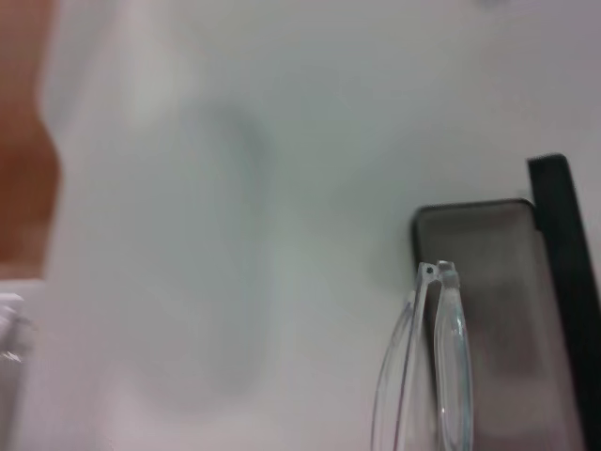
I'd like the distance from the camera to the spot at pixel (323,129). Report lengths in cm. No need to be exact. about 33 cm
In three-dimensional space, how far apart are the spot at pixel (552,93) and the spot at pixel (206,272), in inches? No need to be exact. about 9 in
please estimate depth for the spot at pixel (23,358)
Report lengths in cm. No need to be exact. about 29 cm
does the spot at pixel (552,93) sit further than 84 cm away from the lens no
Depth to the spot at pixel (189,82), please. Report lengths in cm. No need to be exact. about 34 cm
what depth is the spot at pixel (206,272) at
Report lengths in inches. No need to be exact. about 12 in
